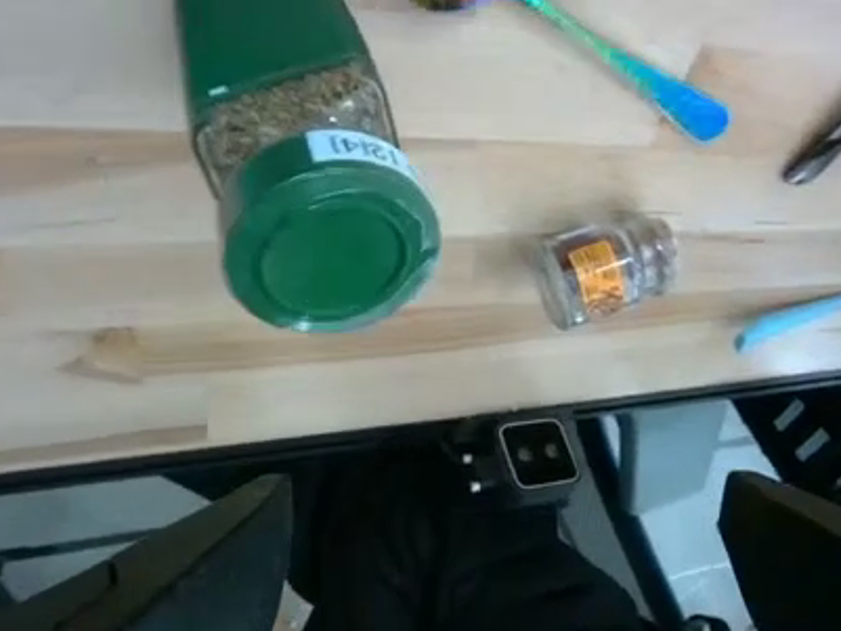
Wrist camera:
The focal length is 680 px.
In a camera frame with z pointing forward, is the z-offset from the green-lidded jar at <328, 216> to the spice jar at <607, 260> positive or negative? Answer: positive
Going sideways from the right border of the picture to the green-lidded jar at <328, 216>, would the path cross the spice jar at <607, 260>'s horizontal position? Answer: yes
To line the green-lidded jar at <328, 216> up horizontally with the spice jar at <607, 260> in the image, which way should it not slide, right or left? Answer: left
